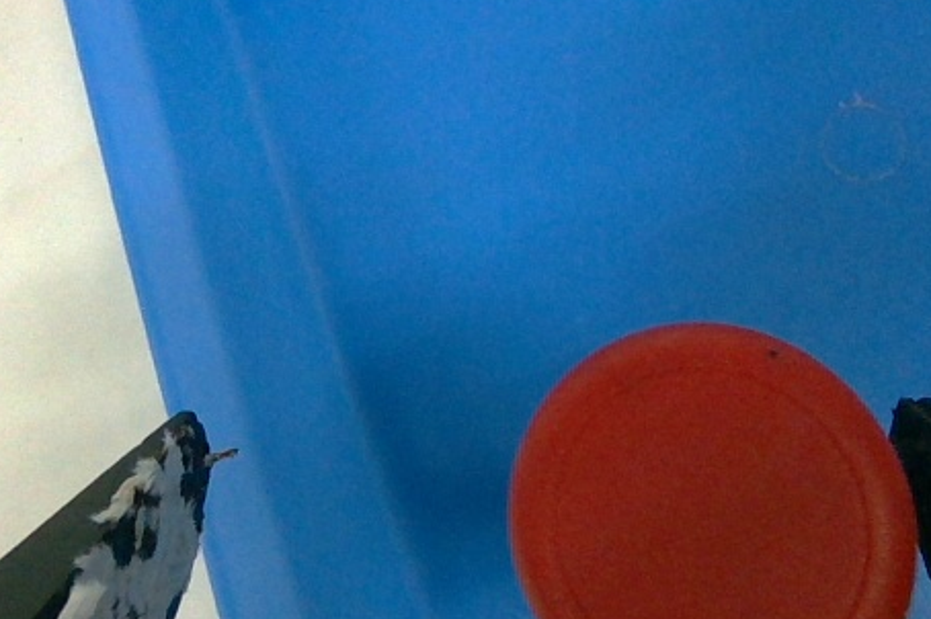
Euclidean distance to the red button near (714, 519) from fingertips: 2.6 cm
